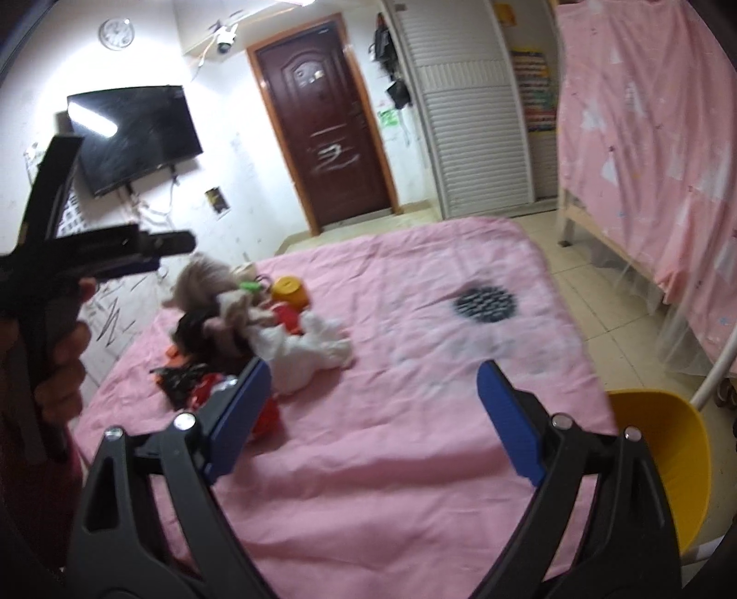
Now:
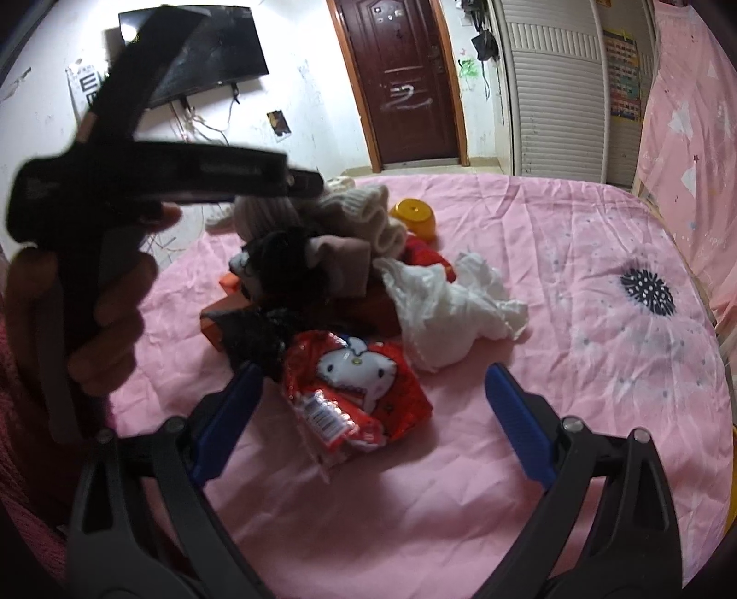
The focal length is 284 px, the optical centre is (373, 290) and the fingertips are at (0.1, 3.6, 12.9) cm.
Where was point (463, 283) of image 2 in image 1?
[304, 333]
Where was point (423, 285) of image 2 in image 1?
[268, 340]
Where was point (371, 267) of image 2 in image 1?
[238, 335]
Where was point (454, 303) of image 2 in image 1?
[287, 348]
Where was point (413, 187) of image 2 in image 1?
[301, 262]
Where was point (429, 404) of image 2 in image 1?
[277, 413]
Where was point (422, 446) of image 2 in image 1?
[277, 440]
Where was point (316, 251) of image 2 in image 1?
[205, 329]
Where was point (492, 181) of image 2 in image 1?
[359, 244]
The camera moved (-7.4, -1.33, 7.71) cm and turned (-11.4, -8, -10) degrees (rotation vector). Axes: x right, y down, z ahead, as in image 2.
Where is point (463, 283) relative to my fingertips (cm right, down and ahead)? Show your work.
Same point in image 1: (304, 333)
Lens distortion: small
Without the rotation = (304, 333) rotated by (11.4, 8, 10) degrees = (344, 267)
Shift in x = 344 - 463 = -119 px
Pixels from centre = 344 - 373 = -29 px
Depth = (focal length · move right - pixels from centre · move ahead) / shift = (284 · (-7.4) - (-29) · 7.71) / (-119) = (-2101.6 - (-223.59)) / (-119) = -1878.01 / (-119) = 15.8 cm
Right of the camera ≈ 5.2 cm
Down from the camera ≈ -0.4 cm
From the fingertips = (right, down, depth) - fingertips = (5.2, -0.4, 15.8) - (0.1, 3.6, 12.9) = (5.1, -4.0, 2.9) cm
If I closed now, would that point be between the fingertips? no
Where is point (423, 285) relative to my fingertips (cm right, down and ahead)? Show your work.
Same point in image 1: (268, 340)
Lens distortion: too large to triangulate
Estimated depth ≈ 13.4 cm
Right of the camera = (x - centre x) · depth / focal length = (423 - 373) · 13.4 / 284 = 2.4 cm
Down from the camera = (y - centre y) · depth / focal length = (285 - 290) · 13.4 / 284 = -0.2 cm
From the fingertips = (right, down, depth) - fingertips = (2.4, -0.2, 13.4) - (0.1, 3.6, 12.9) = (2.3, -3.8, 0.5) cm
If I closed now, would that point be between the fingertips? no
